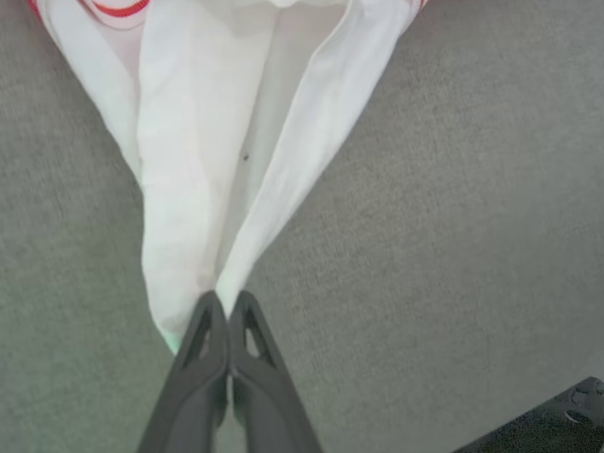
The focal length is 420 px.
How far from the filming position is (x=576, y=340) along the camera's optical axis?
0.207 m

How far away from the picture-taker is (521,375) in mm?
197

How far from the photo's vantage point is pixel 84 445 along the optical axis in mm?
143

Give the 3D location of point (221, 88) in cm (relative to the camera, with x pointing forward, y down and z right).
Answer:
(13.8, -4.6, -2.7)

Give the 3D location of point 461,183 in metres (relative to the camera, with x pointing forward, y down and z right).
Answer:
(0.196, -0.018, 0.068)

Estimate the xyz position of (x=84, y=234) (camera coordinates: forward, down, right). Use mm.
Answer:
(148, 3, -81)

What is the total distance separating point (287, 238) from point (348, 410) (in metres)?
0.074

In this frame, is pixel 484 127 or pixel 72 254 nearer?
pixel 72 254

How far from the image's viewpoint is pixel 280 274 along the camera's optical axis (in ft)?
0.551

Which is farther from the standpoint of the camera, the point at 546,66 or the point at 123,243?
the point at 546,66

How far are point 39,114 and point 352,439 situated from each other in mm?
178

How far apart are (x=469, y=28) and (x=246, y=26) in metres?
0.116

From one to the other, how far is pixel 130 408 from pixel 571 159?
0.728 ft

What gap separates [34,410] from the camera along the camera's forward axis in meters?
0.138

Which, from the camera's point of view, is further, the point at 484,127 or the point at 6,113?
the point at 484,127

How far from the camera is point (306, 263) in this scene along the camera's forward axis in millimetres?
172

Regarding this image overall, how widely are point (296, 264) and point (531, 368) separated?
0.115m

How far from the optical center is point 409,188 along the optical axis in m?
0.188

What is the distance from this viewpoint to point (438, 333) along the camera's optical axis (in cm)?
18.7

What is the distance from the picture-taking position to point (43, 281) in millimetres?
142
